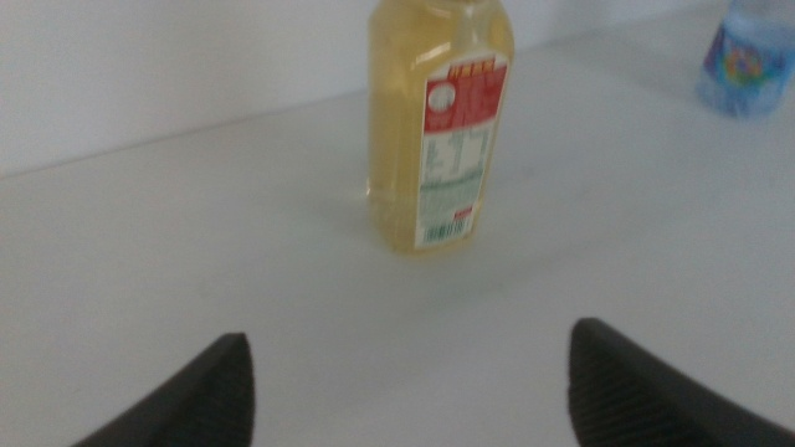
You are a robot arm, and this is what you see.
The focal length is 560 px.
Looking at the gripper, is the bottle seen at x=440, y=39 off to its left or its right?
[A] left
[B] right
B

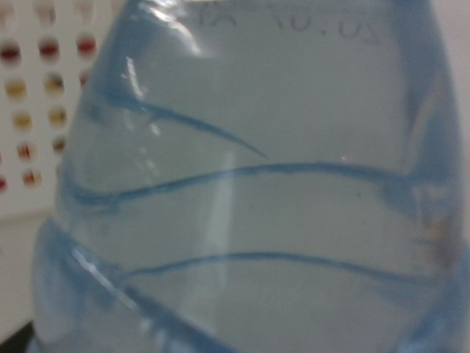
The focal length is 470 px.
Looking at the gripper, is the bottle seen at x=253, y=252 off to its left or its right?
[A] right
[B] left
A

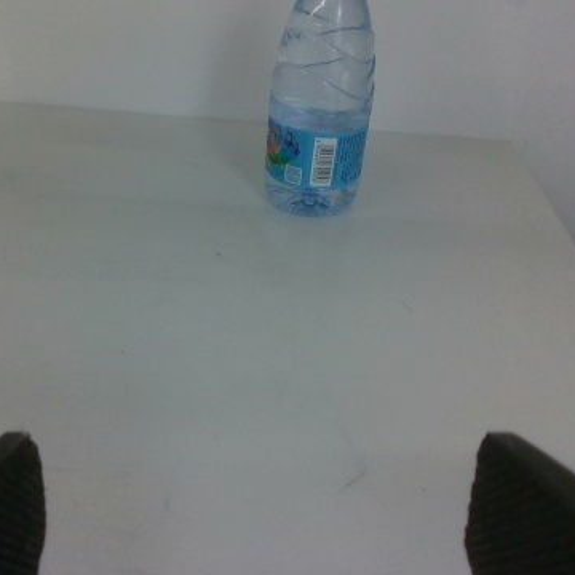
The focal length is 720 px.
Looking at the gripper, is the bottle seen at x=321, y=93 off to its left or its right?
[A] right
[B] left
A

